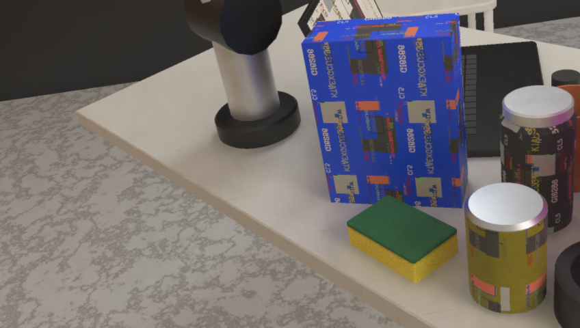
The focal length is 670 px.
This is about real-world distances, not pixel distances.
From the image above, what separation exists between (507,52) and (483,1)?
3.645 ft

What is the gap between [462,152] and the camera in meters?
0.795

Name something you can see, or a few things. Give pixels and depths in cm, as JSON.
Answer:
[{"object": "box", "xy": [390, 108], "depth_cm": 75.9}, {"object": "sponge", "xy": [403, 238], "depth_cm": 72.4}, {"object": "jar", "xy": [541, 147], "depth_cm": 67.3}, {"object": "can", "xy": [507, 247], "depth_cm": 60.2}]

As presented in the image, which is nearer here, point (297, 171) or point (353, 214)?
point (353, 214)

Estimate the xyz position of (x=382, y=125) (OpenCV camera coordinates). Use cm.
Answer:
(10.7, -4.5, 77.4)

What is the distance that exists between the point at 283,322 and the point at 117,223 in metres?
0.815

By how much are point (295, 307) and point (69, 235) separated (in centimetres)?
92.3

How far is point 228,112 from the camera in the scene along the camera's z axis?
1.064 metres

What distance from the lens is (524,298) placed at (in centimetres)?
63.3

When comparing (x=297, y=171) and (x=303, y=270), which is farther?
(x=303, y=270)

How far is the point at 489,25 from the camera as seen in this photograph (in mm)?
2165

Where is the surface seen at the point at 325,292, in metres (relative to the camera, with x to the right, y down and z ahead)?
(0.097, 0.347, 1.806)

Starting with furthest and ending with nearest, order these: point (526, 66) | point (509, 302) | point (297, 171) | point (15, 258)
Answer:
1. point (15, 258)
2. point (526, 66)
3. point (297, 171)
4. point (509, 302)

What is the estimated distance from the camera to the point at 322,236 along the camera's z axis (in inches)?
31.81

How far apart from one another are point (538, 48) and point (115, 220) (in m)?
1.600

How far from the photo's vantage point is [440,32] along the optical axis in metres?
0.702

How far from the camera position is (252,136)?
1006 mm

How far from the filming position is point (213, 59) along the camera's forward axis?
1367 mm
